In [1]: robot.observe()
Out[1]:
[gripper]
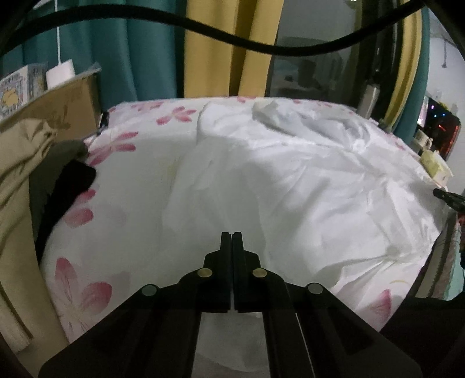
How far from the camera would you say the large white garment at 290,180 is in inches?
From the viewpoint of this photo, the large white garment at 290,180 is 8.2 inches away.
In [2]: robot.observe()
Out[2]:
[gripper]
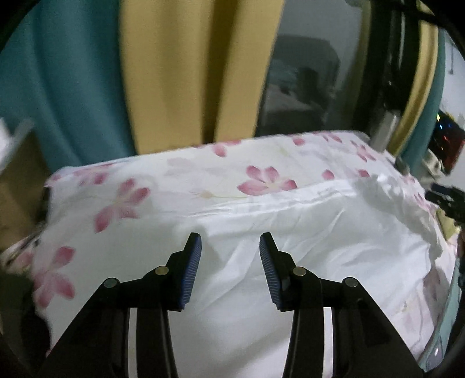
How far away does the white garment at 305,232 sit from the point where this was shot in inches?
Seen from the camera, the white garment at 305,232 lies at a depth of 8.7 inches.
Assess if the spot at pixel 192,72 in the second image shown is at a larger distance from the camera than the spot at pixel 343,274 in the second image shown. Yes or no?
yes
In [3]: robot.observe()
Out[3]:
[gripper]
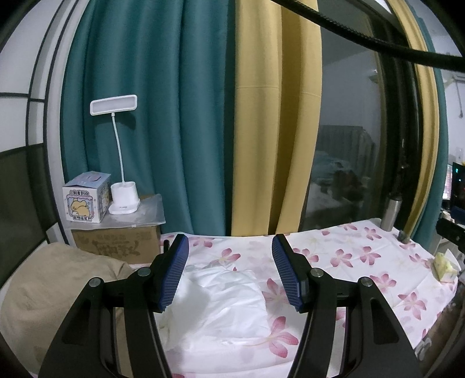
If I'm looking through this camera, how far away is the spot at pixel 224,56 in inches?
Looking through the camera, the spot at pixel 224,56 is about 16.6 inches away.
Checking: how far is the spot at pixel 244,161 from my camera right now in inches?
In this image, the depth of the spot at pixel 244,161 is roughly 19.4 inches.
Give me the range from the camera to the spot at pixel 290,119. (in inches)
The spot at pixel 290,119 sits 18.4 inches from the camera.
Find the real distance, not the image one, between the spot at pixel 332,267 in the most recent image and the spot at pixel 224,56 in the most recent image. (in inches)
The vector from the spot at pixel 332,267 in the most recent image to the spot at pixel 224,56 in the most recent image has a length of 27.6 inches.
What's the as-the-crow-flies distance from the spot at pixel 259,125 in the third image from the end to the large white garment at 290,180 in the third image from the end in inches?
The large white garment at 290,180 in the third image from the end lies at a distance from the spot at pixel 259,125 in the third image from the end of about 6.0 inches.
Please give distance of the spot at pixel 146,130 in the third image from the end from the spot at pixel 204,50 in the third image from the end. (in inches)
The Euclidean distance from the spot at pixel 146,130 in the third image from the end to the spot at pixel 204,50 in the third image from the end measures 10.4 inches.
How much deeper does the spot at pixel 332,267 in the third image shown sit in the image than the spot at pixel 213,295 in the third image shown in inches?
Relative to the camera, the spot at pixel 332,267 in the third image shown is deeper than the spot at pixel 213,295 in the third image shown by 5.2 inches.
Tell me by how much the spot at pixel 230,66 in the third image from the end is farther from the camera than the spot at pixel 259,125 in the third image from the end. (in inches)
The spot at pixel 230,66 in the third image from the end sits deeper in the scene than the spot at pixel 259,125 in the third image from the end, by 3.3 inches.
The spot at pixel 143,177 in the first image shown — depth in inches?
The range from the camera to the spot at pixel 143,177 in the first image shown is 7.7 inches.
